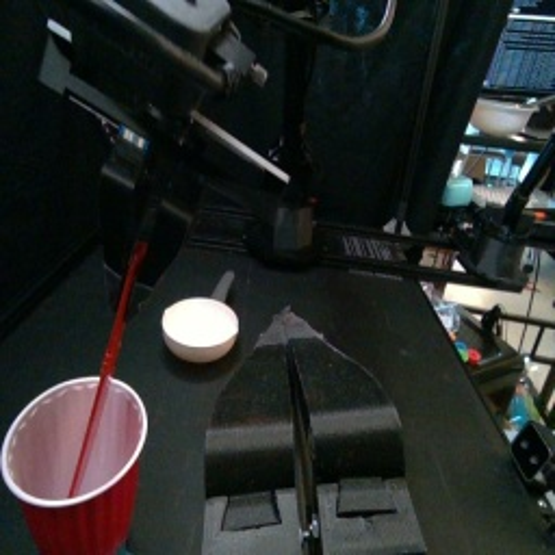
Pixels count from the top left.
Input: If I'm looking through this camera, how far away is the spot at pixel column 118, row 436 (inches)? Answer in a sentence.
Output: The z-distance from the camera to the spot at pixel column 118, row 436 is 11.4 in.
